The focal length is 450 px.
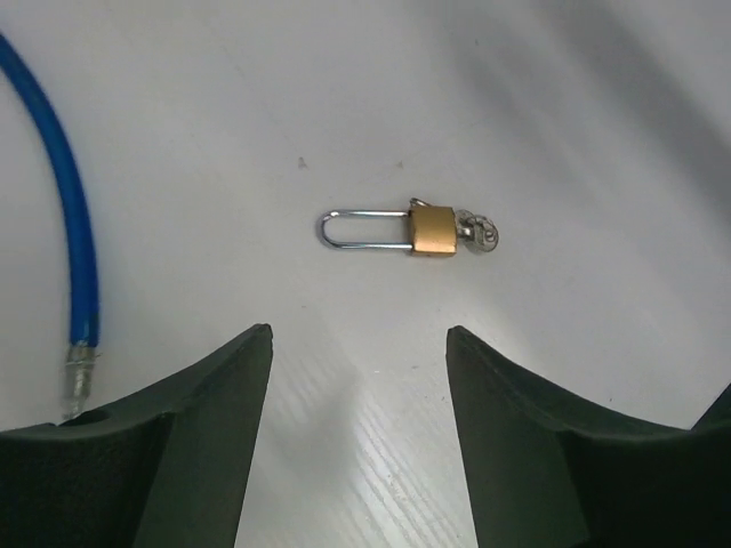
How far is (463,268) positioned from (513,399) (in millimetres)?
185

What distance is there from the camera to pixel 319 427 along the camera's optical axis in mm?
221

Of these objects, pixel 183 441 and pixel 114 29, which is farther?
pixel 114 29

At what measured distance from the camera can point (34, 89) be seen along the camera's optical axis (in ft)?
0.76

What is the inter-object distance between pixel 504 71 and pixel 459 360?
270 millimetres

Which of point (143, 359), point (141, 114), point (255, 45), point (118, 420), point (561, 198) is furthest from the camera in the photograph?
point (561, 198)

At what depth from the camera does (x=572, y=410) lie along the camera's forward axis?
8.0 cm

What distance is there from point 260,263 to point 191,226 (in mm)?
42

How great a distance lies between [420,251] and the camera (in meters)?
0.25

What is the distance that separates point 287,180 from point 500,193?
0.14 m

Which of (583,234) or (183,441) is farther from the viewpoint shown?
(583,234)

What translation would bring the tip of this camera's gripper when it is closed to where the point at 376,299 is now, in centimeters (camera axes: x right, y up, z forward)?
(0.8, 0.8, 9.9)

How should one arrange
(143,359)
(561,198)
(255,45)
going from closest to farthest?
(143,359), (255,45), (561,198)

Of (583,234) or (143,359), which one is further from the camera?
(583,234)

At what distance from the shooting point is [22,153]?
0.745 ft

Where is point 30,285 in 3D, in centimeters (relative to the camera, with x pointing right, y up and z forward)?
(-16.2, -0.3, 21.0)

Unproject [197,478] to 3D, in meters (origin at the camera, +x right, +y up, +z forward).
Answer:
(-0.034, -0.039, 0.086)

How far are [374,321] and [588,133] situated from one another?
0.22 m

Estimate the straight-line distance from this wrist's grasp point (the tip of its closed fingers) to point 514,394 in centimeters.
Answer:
6.9

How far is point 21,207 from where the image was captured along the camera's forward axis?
0.719 feet

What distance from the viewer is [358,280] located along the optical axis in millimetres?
249

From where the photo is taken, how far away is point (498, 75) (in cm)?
32.1

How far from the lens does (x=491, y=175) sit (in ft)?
0.96

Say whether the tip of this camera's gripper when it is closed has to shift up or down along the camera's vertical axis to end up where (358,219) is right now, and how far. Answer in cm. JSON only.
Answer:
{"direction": "up", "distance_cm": 5.4}

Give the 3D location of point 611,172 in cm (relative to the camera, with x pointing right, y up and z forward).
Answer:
(17.6, 7.8, 31.8)

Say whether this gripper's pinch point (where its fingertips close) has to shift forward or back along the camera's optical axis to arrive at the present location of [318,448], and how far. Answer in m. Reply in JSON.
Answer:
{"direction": "forward", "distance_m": 0.069}

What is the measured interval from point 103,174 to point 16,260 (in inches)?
2.34
